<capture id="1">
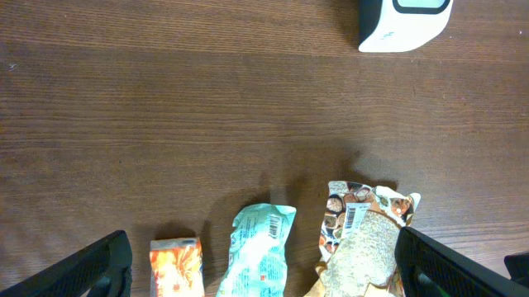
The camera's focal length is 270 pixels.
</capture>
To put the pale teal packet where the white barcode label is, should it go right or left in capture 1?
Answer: Right.
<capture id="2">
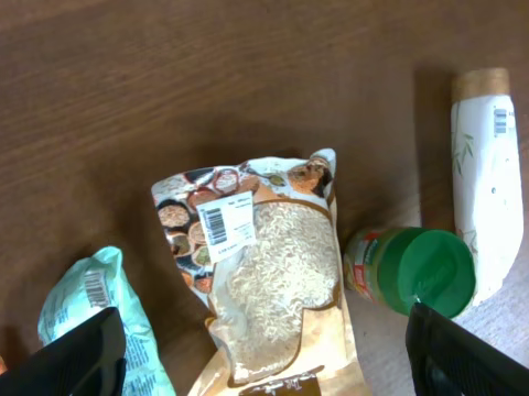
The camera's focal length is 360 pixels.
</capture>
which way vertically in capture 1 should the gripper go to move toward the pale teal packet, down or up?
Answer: Down.
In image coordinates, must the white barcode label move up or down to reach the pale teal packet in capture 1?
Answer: Down.
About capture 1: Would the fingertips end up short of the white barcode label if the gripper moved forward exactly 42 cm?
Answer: No.
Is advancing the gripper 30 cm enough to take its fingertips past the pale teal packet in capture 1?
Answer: Yes.
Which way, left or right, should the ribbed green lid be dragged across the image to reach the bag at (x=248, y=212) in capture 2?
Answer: Left.
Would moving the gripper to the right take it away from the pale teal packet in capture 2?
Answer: Yes.
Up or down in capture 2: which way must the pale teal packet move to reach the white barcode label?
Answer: Up.
